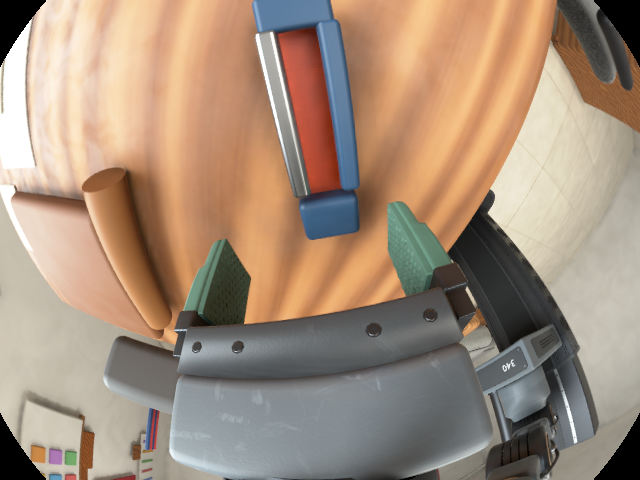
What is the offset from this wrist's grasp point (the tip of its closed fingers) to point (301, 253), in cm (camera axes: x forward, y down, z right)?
(4.3, 0.8, -0.9)

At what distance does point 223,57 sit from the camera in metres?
0.078

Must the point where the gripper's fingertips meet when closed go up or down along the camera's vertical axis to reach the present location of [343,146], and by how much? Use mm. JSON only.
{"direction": "up", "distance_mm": 46}

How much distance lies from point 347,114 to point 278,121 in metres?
0.030

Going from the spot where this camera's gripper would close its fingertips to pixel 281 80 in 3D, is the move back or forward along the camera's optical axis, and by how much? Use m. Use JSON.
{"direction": "back", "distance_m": 0.058}

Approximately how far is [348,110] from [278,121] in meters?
0.031

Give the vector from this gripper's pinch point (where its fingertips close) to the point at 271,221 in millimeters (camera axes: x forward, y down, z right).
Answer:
(20, -16, -29)

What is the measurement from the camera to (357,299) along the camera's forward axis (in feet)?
0.738

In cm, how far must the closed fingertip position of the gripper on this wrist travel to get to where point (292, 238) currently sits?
3.5

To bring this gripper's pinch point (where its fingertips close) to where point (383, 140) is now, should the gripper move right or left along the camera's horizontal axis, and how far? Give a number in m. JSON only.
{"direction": "right", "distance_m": 0.043}

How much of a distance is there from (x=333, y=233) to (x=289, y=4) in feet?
0.402

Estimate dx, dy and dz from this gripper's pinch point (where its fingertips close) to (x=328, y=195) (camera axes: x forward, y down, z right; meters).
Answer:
(-0.011, -0.028, 0.010)

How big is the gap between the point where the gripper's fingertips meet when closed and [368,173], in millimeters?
58

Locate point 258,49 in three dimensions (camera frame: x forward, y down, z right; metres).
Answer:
(0.063, -0.077, -0.025)

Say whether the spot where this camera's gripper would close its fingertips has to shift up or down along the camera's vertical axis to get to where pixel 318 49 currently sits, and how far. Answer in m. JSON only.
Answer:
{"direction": "up", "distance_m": 0.092}

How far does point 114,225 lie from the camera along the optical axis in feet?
0.337

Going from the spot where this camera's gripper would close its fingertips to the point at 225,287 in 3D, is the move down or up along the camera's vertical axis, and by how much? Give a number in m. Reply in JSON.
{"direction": "down", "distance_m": 0.023}

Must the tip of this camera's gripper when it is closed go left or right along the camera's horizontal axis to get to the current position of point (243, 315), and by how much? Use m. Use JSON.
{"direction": "left", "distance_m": 0.041}

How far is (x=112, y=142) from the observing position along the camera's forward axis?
92 mm

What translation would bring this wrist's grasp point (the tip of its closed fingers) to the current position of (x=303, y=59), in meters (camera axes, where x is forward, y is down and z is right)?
(-0.053, -0.088, -0.002)
